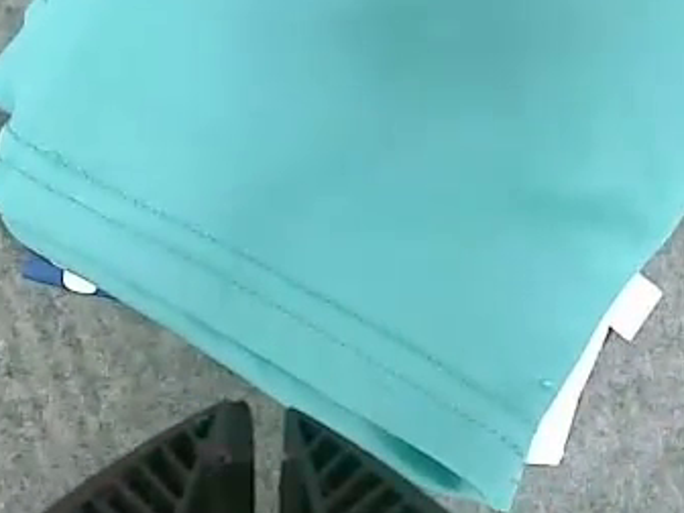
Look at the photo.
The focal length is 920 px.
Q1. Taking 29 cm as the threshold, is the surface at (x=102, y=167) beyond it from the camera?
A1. no

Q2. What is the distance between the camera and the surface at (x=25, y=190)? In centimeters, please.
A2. 20.7 cm

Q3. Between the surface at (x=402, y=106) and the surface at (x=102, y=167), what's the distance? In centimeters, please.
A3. 6.7 cm

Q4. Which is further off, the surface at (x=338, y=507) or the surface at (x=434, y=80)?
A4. the surface at (x=434, y=80)

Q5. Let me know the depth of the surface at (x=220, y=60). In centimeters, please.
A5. 19.4 cm

